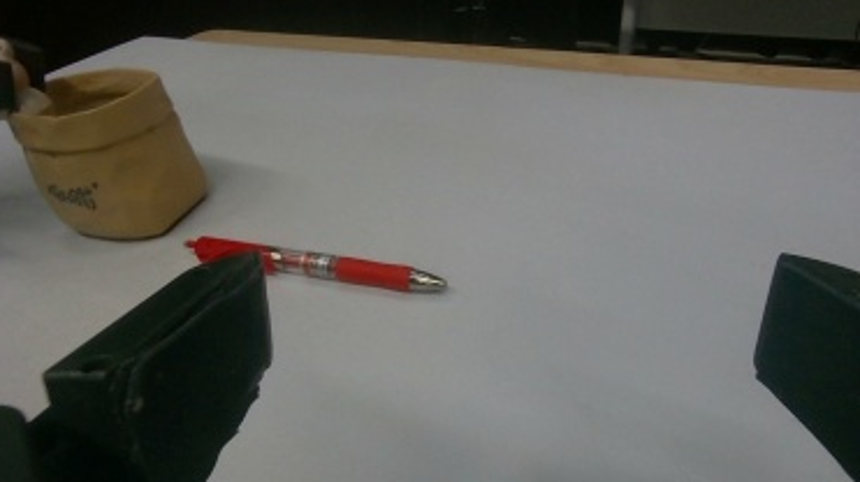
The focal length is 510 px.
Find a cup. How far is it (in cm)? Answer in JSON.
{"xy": [112, 156], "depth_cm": 25.5}
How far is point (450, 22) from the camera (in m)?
1.763
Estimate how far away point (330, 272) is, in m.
0.243
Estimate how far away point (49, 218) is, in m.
0.316
